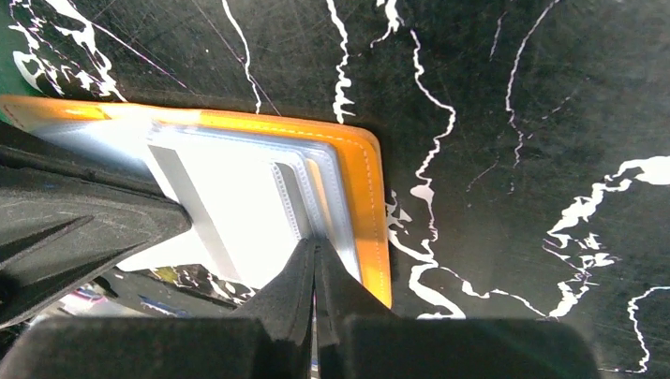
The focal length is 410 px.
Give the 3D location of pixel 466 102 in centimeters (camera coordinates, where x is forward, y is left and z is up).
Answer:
(9.3, -3.0, 2.0)

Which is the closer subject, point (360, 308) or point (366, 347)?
point (366, 347)

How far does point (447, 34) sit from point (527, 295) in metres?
0.106

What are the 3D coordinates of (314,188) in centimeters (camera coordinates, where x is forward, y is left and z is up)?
(12.8, 0.7, 0.0)

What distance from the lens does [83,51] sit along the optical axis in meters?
0.126

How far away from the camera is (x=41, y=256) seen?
0.146 meters

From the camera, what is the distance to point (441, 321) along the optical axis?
0.034 metres

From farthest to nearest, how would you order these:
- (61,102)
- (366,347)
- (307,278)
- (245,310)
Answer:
(61,102)
(307,278)
(245,310)
(366,347)

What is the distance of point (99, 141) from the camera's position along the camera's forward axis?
0.152 m

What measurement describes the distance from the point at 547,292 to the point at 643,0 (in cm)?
10.3

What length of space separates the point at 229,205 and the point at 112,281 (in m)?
0.340

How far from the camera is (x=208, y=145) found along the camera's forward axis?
13.0cm

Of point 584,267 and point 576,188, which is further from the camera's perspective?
point 584,267

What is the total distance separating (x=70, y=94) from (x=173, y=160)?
5.2 centimetres

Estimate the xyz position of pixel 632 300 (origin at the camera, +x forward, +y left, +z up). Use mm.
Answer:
(128, -92, -35)

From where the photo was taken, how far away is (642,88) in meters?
0.077

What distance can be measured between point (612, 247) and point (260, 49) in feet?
0.355

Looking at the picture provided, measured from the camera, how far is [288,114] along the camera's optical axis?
0.117 m

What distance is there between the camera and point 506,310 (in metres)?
0.161

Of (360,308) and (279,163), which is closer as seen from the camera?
(360,308)

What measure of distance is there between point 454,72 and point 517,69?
0.012 metres

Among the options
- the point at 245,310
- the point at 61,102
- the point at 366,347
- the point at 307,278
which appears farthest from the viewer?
the point at 61,102

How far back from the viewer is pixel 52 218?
0.137m
